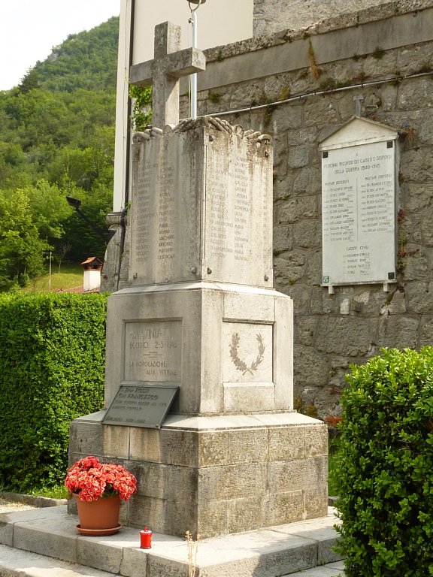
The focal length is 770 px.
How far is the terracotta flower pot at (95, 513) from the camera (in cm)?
514.8
